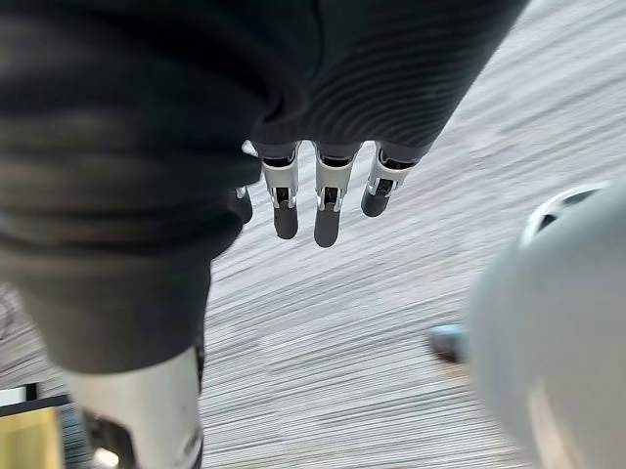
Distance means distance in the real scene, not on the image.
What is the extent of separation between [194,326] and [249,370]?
0.679m

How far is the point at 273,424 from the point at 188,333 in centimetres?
67.6

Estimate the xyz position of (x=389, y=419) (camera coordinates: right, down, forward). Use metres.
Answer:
(0.150, 0.311, 0.522)

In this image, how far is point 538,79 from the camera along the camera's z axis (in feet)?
1.660

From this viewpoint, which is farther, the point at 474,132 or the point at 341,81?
the point at 474,132

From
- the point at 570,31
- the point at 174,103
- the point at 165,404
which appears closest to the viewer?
the point at 174,103

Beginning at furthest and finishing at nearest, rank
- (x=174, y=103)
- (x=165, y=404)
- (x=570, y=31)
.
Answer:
(x=570, y=31), (x=165, y=404), (x=174, y=103)

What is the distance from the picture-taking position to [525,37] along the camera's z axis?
0.525 meters

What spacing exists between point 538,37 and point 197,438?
0.755m

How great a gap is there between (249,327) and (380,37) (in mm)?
701

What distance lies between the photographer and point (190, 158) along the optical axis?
0.151 ft

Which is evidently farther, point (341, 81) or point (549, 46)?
point (549, 46)

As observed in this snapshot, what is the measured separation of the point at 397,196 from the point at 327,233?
0.441m

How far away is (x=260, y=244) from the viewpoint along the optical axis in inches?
28.36

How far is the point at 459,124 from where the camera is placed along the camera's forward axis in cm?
55.0

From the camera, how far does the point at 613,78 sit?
458 mm

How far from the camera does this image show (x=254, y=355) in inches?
26.66

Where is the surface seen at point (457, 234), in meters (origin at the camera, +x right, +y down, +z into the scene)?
(0.268, -0.019, 0.518)

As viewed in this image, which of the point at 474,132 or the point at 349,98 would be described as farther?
the point at 474,132

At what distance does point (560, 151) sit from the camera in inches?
18.64

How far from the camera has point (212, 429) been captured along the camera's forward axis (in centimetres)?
69.6

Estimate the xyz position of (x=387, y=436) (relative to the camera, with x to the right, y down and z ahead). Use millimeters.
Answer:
(146, 338, 518)

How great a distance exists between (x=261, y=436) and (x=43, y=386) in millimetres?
635
